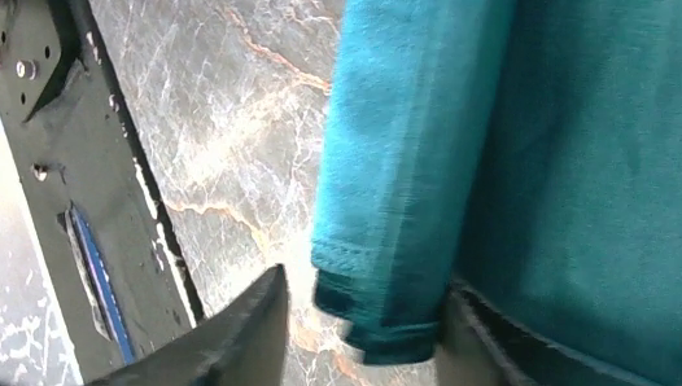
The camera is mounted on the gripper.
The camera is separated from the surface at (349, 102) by 13.1 cm.
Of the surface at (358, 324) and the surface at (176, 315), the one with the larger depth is the surface at (176, 315).
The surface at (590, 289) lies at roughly 12.6 cm from the camera.
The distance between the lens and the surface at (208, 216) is 22.3 cm.
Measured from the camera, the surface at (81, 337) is 30.1 cm away.
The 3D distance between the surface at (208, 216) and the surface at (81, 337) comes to 13.4 cm.
